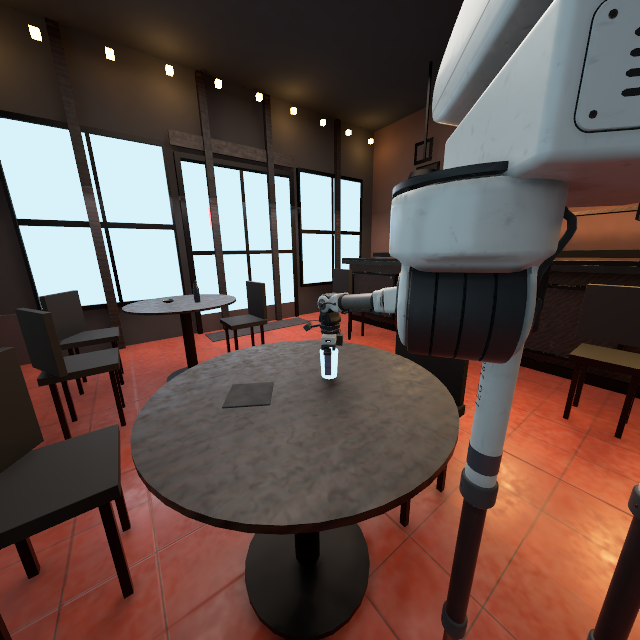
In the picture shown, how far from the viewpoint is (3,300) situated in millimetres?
2960

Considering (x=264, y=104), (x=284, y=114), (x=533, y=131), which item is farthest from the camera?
(x=284, y=114)

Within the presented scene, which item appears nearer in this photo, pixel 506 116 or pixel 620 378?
pixel 506 116

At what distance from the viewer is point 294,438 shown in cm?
65.2

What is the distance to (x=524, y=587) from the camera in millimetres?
987

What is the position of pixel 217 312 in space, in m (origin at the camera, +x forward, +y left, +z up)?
(4.320, 1.655, 0.121)

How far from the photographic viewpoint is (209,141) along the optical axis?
3733 mm

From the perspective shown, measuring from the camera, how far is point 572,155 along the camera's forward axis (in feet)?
0.462

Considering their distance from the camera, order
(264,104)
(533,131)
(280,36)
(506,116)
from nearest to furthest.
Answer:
(533,131), (506,116), (280,36), (264,104)

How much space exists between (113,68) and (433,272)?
480.5 cm

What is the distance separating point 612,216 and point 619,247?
36.8 centimetres

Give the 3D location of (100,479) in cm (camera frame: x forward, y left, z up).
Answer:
(88.3, 72.4, -52.6)

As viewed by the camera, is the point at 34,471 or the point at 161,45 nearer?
the point at 34,471

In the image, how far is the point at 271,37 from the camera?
3.061 meters

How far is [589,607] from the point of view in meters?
0.929

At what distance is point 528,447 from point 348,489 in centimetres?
178.1

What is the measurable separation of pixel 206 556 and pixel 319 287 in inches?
184.65

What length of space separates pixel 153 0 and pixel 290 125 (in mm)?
2210

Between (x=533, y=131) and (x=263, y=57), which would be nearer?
(x=533, y=131)

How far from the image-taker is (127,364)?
10.097 feet

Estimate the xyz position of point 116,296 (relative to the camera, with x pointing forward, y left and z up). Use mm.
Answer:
(3511, 2670, 308)

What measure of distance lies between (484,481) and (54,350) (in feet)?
7.172

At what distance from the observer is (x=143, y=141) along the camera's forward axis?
10.978ft
